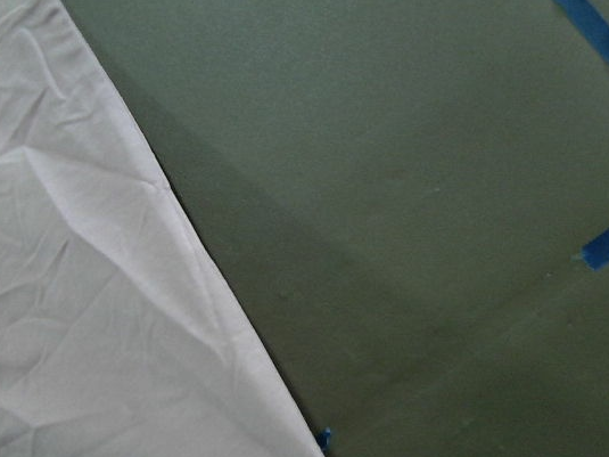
**What distance separates the spot at column 520, row 367 from the camera?**
205 mm.

**What distance separates the spot at column 583, row 206 from the camera?**
208 mm.

**What distance separates the spot at column 207, row 443 from the camera?**
216 mm.

**What distance separates the spot at column 322, row 427 from the camera?**
212 mm.

